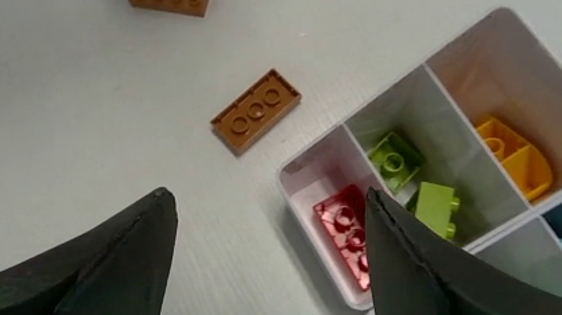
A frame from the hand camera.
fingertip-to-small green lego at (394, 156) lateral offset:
3.0 inches right
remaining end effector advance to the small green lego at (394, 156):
5.5 inches
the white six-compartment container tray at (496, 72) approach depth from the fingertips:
5.7 inches
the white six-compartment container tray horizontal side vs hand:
Right
